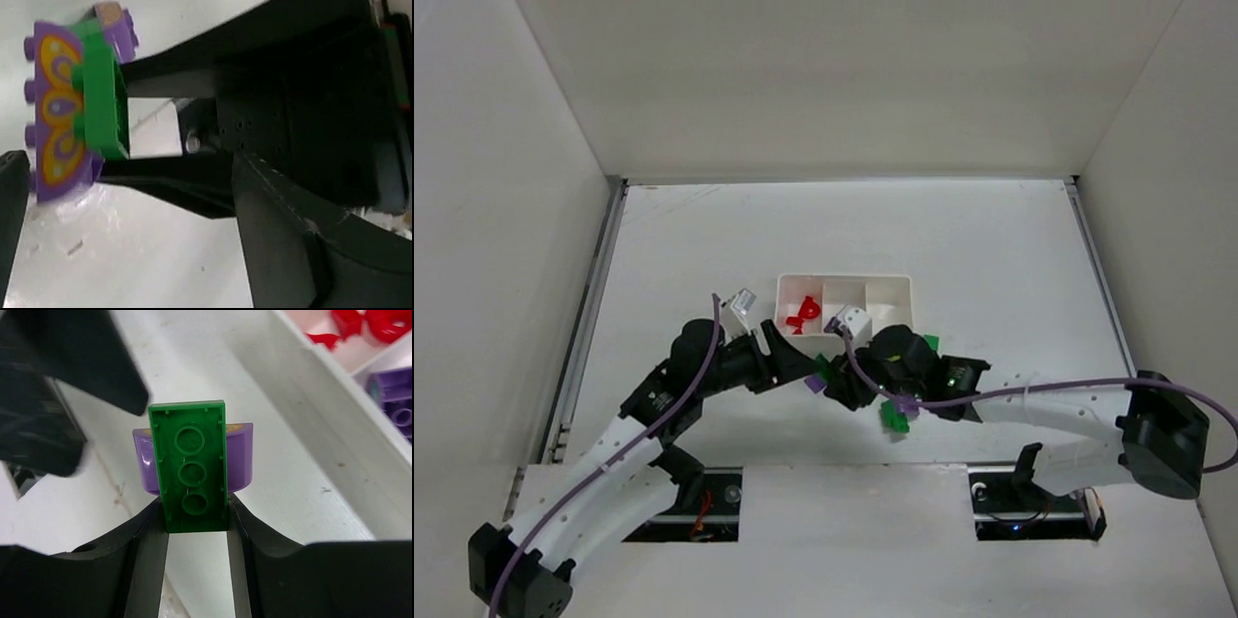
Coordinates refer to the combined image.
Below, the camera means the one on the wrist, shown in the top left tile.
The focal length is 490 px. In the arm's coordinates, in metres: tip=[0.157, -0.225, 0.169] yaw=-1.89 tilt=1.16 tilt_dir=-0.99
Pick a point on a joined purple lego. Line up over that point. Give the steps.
Joined purple lego: at (54, 114)
Spot straight below the gripper: (92, 154)
Error right in the image ≈ -0.008 m
Error up in the image ≈ 0.013 m
Image right, in the arm's axes = (cos(yaw), sin(yaw)) = (cos(-1.89), sin(-1.89)) = (-0.314, -0.949)
Image up, in the arm's axes = (-sin(yaw), cos(yaw)) = (0.949, -0.314)
Move = error right * image right + error up * image up = -0.008 * (-0.314, -0.949) + 0.013 * (0.949, -0.314) = (0.015, 0.004) m
Target = tip + move = (0.157, -0.225) + (0.015, 0.004) = (0.172, -0.221) m
Length of the move = sqrt(0.015^2 + 0.004^2) = 0.016 m
Already lined up (within 0.02 m)? 0.016 < 0.02, so yes
